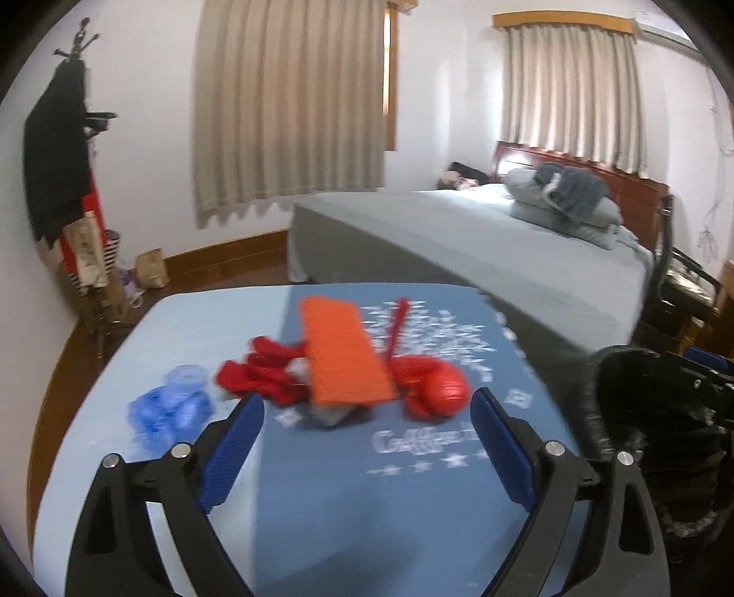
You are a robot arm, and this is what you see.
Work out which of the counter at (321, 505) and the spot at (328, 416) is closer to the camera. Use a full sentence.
In this photo, of the counter at (321, 505) and the spot at (328, 416), the one closer to the camera is the counter.

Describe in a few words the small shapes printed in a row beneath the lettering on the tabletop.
white stars

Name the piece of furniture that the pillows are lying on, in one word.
bed

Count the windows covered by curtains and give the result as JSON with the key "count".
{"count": 2}

